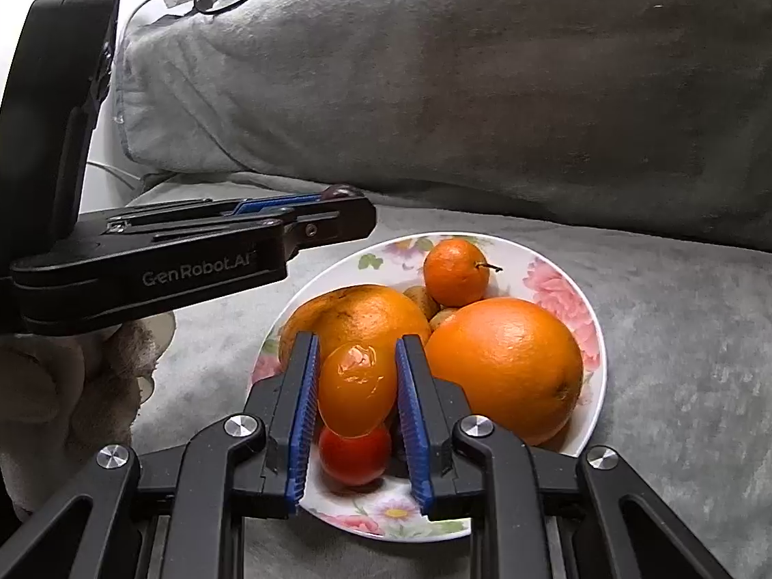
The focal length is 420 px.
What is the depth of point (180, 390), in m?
0.254
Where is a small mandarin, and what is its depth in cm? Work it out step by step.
Pixel: (456, 273)
Edge pixels: (432, 298), (480, 250)
Apparent span = sqrt((480 - 432)^2 + (298 - 250)^2) = 68 px
Physical span ≈ 3.7 cm
Distance from the camera = focal length * physical span / apparent span = 420 * 3.7 / 68 = 22.9 cm
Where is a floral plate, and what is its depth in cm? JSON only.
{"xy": [589, 328], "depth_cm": 17.6}
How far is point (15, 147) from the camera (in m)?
0.088
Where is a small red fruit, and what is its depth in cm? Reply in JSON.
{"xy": [353, 454], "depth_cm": 15.2}
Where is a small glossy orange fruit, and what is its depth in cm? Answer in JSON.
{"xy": [357, 389], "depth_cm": 11.6}
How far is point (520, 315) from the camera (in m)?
0.146
